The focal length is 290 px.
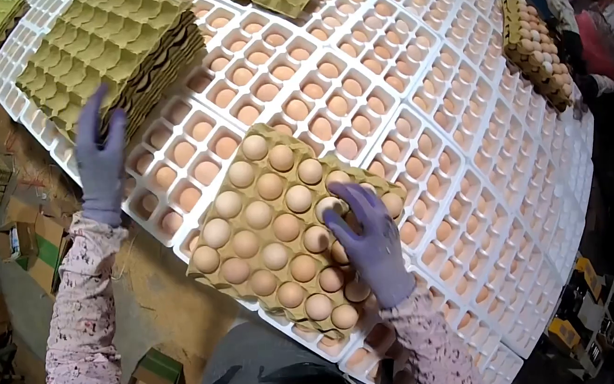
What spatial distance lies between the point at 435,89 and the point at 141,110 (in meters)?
0.607

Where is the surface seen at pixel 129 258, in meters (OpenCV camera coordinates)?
(-0.886, 0.326, 1.217)

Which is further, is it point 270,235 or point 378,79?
point 378,79

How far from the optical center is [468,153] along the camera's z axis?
550mm

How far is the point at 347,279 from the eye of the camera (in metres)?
0.450

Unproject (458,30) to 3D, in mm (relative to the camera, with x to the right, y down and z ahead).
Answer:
(416, -426, 592)

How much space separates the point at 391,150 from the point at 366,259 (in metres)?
0.302

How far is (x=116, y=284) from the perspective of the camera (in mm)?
1198

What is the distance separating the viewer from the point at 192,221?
18.10 inches

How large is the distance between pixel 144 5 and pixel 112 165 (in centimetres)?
29.7

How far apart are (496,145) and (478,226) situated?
20.3 cm

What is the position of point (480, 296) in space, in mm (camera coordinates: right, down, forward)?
(399, 217, 525)

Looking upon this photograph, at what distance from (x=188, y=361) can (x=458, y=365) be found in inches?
52.98

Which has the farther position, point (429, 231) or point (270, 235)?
point (429, 231)

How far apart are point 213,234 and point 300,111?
0.279 meters

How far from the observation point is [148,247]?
121.0 centimetres

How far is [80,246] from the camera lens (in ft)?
0.815

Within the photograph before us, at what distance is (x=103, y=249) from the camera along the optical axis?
10.24 inches

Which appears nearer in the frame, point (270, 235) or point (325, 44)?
point (270, 235)

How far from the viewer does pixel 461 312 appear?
0.518 meters

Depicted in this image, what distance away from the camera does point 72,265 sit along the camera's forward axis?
0.240 m
